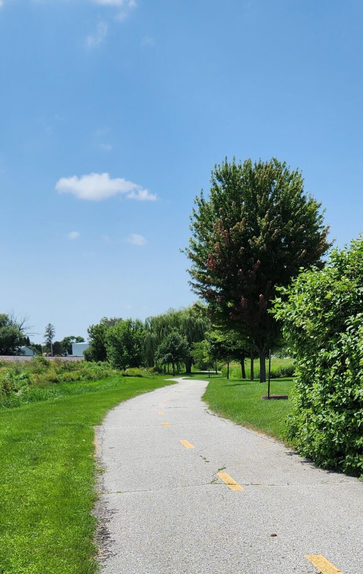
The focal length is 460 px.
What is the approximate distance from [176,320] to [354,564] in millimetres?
61241

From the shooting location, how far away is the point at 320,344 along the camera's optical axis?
23.5ft

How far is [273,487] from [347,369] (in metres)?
1.91

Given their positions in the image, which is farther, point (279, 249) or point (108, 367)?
point (108, 367)

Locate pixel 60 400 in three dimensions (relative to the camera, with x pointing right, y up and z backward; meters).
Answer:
(-5.71, -5.36, -21.53)

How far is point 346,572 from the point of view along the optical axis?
354 cm

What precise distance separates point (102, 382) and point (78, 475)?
33154mm

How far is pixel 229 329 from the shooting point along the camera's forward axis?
26.2 metres

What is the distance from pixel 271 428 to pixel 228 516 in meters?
5.77

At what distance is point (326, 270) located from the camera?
7289mm

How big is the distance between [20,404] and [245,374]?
33262 mm

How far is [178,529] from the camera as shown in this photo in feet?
15.0

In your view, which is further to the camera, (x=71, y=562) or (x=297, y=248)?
(x=297, y=248)

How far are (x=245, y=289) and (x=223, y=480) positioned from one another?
15558 millimetres

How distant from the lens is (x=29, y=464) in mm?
7465

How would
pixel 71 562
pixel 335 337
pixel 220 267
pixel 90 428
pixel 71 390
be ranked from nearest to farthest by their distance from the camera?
pixel 71 562 < pixel 335 337 < pixel 90 428 < pixel 220 267 < pixel 71 390

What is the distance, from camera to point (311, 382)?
7469 millimetres

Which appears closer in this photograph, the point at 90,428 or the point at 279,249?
the point at 90,428

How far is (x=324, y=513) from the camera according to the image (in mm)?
4883

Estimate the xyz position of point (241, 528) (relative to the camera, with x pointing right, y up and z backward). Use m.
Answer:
(0.60, -2.39, -4.52)

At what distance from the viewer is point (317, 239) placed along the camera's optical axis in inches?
912

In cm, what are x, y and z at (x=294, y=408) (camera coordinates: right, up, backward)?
(198, -211, -795)

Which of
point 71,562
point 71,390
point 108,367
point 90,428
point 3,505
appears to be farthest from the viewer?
point 108,367
